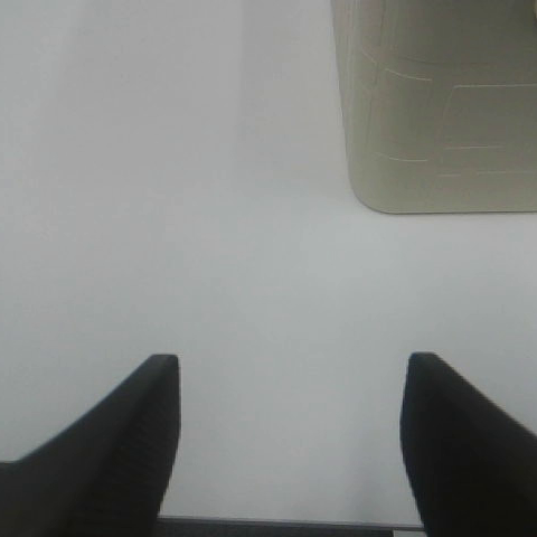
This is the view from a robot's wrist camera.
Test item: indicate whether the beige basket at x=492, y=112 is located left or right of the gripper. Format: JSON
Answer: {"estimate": "right"}
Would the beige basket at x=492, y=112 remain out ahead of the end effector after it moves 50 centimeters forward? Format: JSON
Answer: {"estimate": false}
